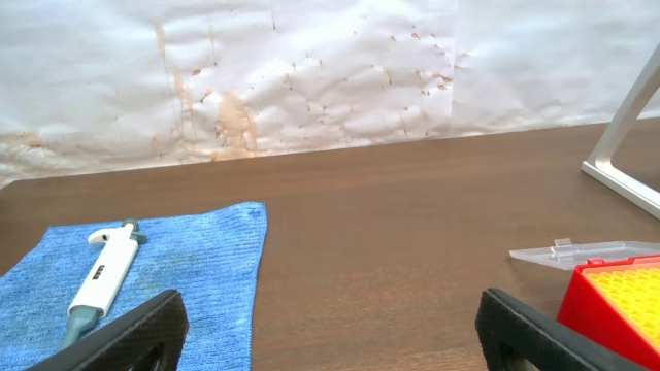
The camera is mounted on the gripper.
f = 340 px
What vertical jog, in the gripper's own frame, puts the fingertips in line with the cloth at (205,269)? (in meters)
0.165 m down

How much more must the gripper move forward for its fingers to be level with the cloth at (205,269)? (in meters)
Approximately 0.201 m

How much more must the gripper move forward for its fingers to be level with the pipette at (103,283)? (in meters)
Approximately 0.164 m

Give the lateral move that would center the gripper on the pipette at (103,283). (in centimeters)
22.6 cm to the left

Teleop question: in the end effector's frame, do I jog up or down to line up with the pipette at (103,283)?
Down

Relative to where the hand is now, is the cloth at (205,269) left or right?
Left

